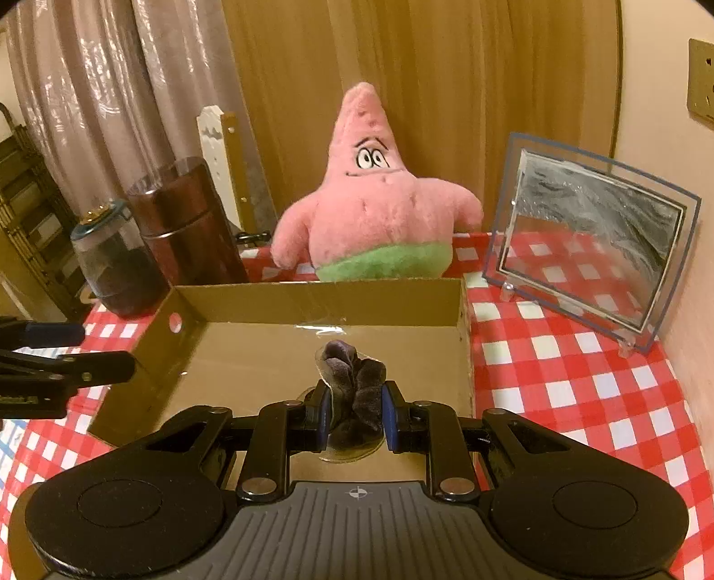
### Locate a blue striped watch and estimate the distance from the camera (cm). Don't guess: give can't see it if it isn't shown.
can't see it

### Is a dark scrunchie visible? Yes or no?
Yes

